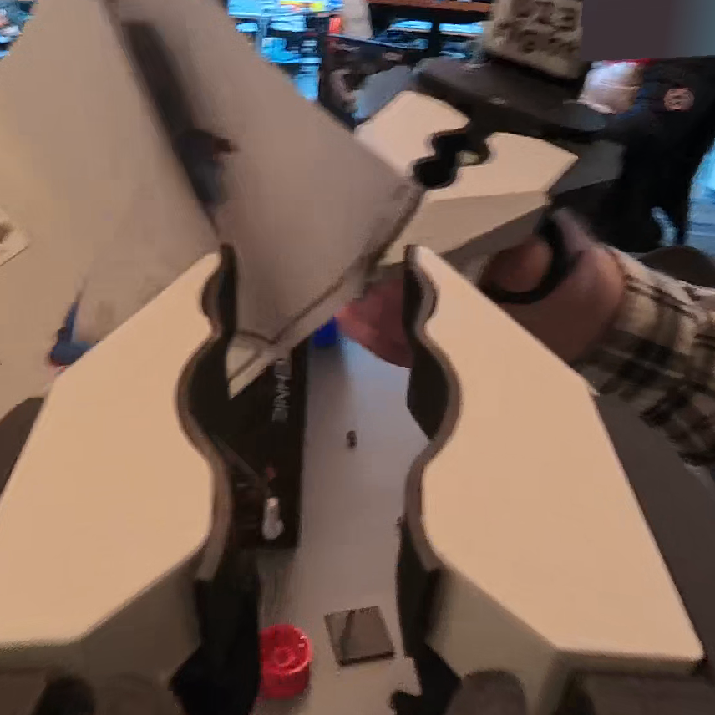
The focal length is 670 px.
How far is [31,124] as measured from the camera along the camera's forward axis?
0.533 ft

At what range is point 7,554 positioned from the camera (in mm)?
70

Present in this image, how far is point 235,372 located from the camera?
0.162 m

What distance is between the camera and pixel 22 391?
0.189m

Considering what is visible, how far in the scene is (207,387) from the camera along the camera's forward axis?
0.334ft

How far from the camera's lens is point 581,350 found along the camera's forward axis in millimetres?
338

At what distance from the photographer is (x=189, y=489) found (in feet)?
0.257

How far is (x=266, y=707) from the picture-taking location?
1.155ft

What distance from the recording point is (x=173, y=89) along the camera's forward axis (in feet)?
0.462
